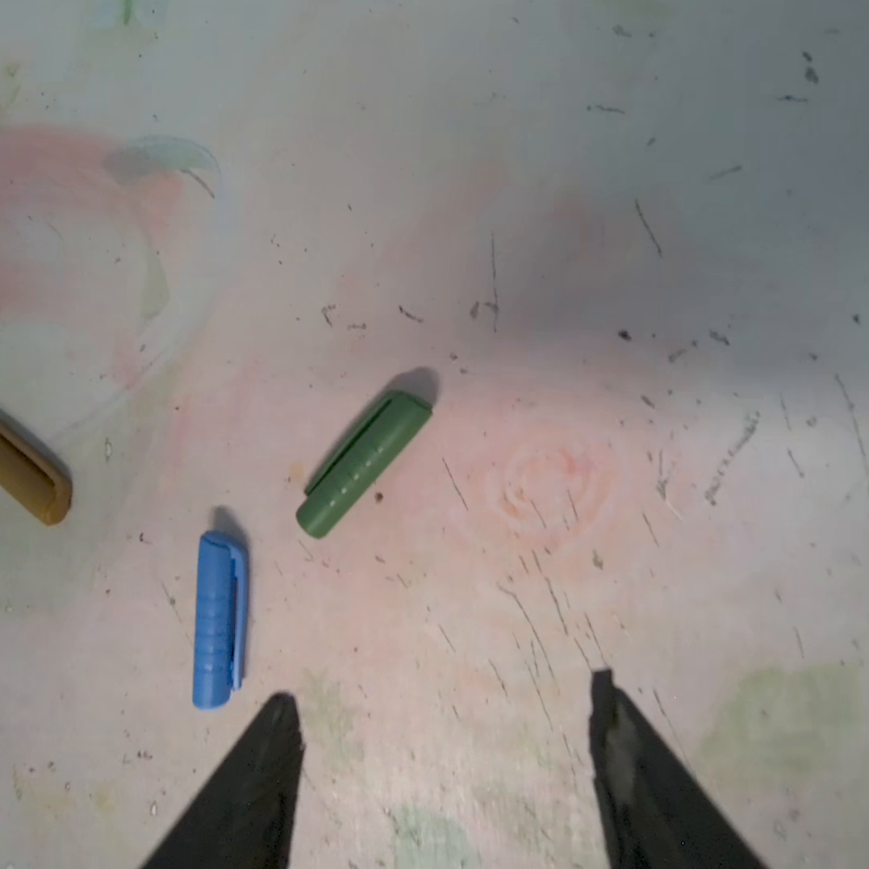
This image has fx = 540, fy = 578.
Input: If things can only be pushed rightward in the camera's view, which of the green pen cap @ x=394, y=419 or the blue cap @ x=223, y=557 should be pushed to widen the gap between them?
Output: The green pen cap
Input: If the green pen cap @ x=394, y=419 tows the blue cap @ x=223, y=557 behind it, which way is the pair heading in the image, left or right?
Output: Right
